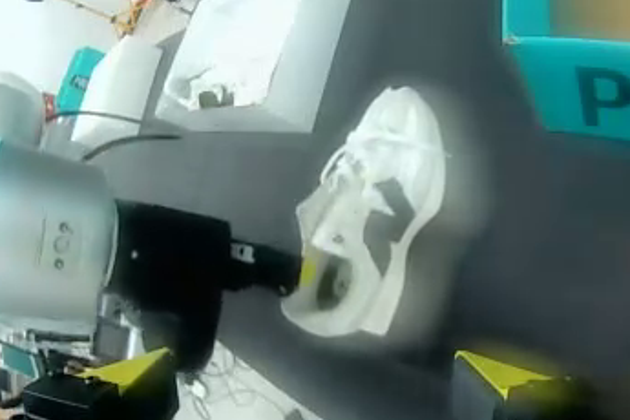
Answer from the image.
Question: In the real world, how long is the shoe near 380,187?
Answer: 27.6 cm

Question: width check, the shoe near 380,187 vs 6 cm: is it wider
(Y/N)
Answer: Y

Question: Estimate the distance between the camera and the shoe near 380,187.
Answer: 38.5 cm

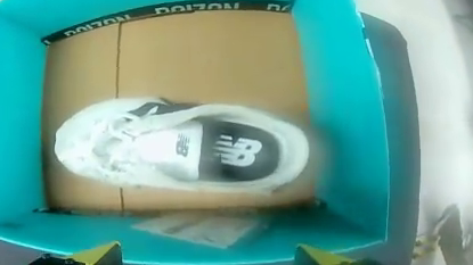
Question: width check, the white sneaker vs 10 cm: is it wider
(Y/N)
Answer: N

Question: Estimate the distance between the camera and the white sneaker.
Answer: 21.4 cm

